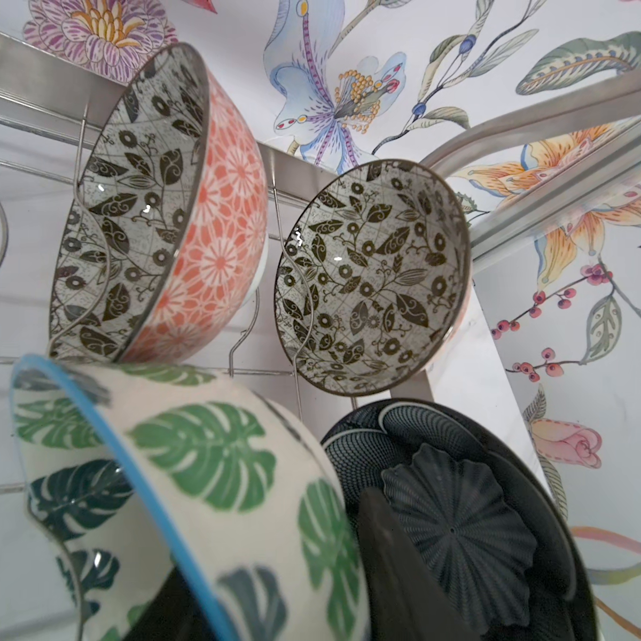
<question>How far does the camera sit from the green leaf bowl located at <218, 471>?
A. 6 cm B. 9 cm</question>
<answer>A. 6 cm</answer>
<question>What two moves in the plane at right angles to the fingers would put the TCP in line with the green leaf bowl located at <218, 471>?
A. left 1 cm and down 4 cm B. left 1 cm and up 4 cm</question>
<answer>B. left 1 cm and up 4 cm</answer>
